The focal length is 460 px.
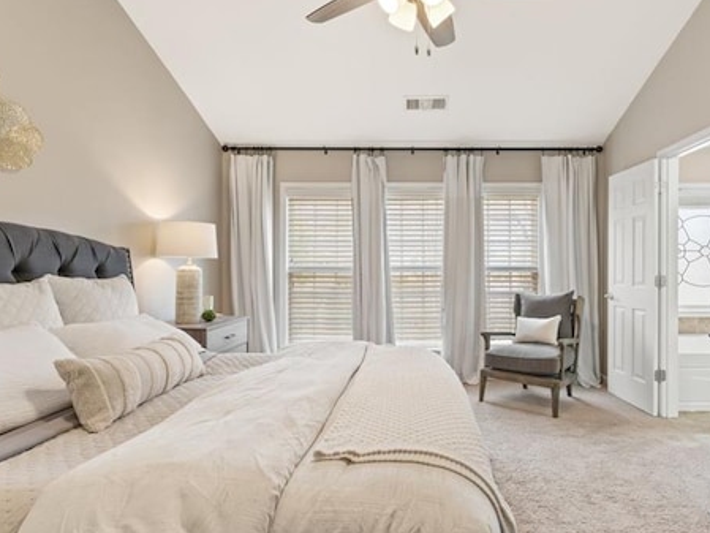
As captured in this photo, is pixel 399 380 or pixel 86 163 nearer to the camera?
pixel 399 380

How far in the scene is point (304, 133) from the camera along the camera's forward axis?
465 cm

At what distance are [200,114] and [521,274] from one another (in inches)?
138

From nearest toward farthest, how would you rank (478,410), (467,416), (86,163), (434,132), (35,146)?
1. (467,416)
2. (35,146)
3. (86,163)
4. (478,410)
5. (434,132)

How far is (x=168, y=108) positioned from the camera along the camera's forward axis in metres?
3.96

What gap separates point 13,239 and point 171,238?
3.95ft

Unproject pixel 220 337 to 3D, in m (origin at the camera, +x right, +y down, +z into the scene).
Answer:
(-0.94, 0.52, 3.42)

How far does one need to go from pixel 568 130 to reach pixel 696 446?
296 cm

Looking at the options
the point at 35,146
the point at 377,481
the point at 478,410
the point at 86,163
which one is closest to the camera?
the point at 377,481

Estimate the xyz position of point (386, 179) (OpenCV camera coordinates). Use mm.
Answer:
(350, -886, 4685)

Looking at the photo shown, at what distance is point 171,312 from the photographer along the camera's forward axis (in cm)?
396

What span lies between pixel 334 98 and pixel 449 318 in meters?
2.33

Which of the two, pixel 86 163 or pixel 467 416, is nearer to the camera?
pixel 467 416

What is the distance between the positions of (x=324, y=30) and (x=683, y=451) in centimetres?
383

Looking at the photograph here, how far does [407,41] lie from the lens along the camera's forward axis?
3.48 metres

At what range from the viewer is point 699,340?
13.0 feet

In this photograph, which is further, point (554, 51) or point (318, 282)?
point (318, 282)

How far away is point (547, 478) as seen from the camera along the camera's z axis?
2.39 metres

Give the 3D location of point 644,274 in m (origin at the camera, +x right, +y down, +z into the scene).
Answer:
(2.41, 0.06, 3.50)

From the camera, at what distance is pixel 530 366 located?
3551 mm

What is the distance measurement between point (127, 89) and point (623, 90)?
391cm

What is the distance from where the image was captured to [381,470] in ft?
3.43

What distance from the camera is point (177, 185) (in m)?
4.11
